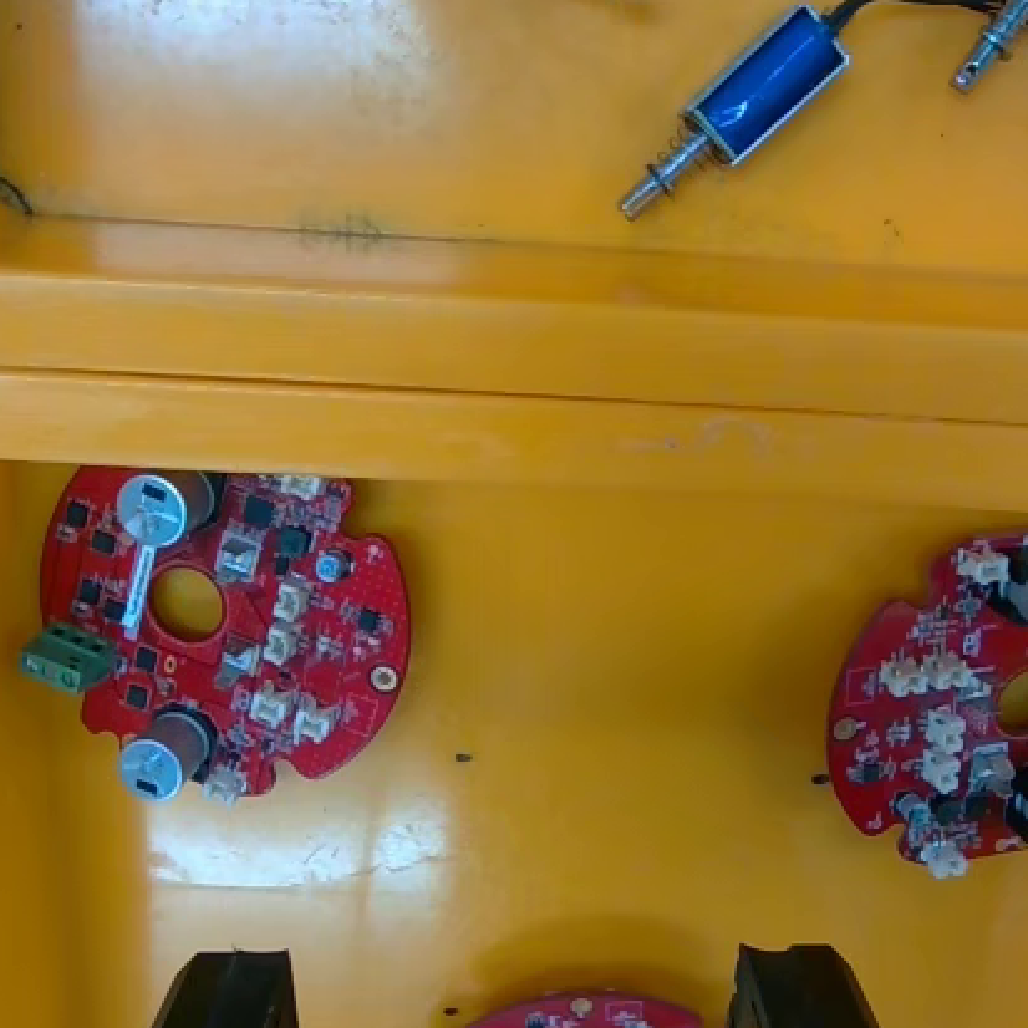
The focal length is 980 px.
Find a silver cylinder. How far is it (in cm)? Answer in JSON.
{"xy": [160, 760], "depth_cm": 22.2}
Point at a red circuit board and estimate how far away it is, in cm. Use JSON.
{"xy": [874, 750], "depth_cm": 23.9}
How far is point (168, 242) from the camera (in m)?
0.203
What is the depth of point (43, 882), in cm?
25.4
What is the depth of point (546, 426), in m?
0.160
